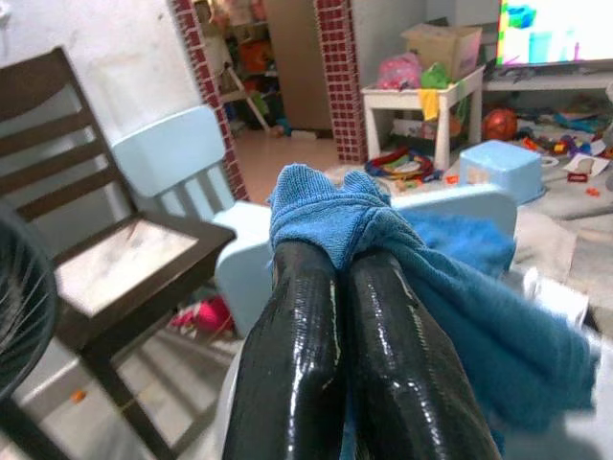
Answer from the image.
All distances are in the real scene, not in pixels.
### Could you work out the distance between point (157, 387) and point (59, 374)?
About 10.9 inches.

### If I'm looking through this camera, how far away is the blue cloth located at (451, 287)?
About 4.1 inches.

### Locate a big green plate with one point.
No big green plate in view.

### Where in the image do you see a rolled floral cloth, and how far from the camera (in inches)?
Not in frame.

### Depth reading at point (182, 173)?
About 47.6 inches.

